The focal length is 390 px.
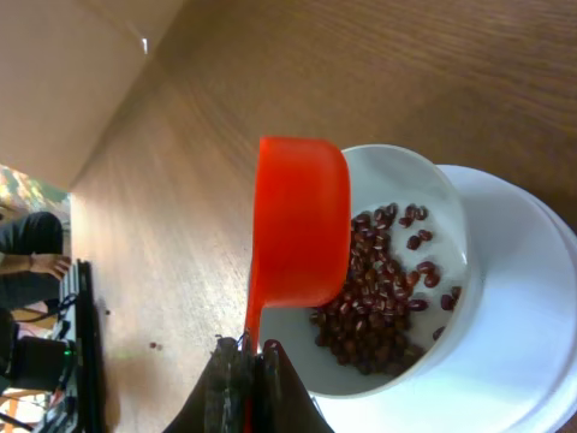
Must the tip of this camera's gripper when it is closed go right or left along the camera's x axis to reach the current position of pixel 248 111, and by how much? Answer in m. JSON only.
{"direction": "left", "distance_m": 0.041}

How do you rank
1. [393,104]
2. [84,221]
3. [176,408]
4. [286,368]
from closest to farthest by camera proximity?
1. [286,368]
2. [393,104]
3. [176,408]
4. [84,221]

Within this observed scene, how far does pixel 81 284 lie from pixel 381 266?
1.765 ft

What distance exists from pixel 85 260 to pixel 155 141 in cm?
24.6

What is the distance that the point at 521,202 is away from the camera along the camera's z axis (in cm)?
18.7

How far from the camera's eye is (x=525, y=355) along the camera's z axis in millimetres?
165

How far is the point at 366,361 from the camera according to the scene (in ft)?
0.658

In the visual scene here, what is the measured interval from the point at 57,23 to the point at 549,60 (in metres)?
0.834

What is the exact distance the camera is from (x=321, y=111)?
1.223ft

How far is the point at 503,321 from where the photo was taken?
174 mm

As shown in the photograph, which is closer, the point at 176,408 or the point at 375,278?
the point at 375,278

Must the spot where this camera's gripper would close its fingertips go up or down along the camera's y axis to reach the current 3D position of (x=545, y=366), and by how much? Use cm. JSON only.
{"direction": "down", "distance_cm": 2.4}

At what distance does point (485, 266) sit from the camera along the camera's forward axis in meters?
0.186

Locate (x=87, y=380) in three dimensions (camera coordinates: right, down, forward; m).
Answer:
(-0.252, 0.206, 0.467)

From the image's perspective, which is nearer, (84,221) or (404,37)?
(404,37)

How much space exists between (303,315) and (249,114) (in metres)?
0.299

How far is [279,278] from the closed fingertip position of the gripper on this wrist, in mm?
20

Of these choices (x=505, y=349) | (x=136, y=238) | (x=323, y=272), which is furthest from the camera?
(x=136, y=238)

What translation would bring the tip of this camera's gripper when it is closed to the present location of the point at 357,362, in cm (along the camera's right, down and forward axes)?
(4.3, 4.0, 10.9)

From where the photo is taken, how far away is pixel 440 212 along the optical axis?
20.4 cm

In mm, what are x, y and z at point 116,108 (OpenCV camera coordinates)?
(-399, -249, 869)

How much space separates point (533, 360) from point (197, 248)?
33.2 cm

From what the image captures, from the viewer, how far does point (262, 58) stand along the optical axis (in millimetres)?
489

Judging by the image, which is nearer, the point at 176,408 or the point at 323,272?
the point at 323,272

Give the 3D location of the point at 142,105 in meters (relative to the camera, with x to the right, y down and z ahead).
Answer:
(-0.292, -0.222, 0.754)

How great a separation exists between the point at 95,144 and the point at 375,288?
2.858 feet

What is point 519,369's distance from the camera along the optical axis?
0.542 ft
